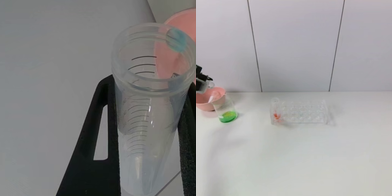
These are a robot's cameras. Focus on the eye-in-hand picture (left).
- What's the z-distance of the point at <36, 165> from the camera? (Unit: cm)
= 29.9
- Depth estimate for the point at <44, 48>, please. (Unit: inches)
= 11.2
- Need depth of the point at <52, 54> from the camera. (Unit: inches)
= 11.4
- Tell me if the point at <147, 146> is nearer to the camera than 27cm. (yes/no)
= yes
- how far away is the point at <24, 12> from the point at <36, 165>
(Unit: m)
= 0.172
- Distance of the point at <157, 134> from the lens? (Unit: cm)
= 11.4
